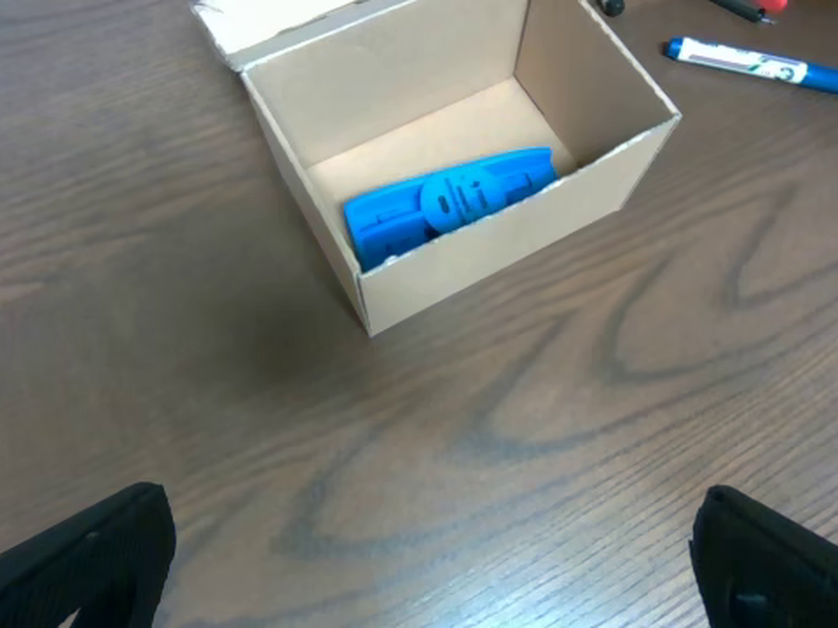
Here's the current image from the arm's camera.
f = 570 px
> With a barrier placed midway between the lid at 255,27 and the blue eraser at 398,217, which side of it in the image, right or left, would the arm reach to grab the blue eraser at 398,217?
Right
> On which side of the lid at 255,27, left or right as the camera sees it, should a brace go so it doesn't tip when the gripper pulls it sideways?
Right
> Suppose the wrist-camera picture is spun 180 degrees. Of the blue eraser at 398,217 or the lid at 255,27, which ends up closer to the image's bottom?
The lid
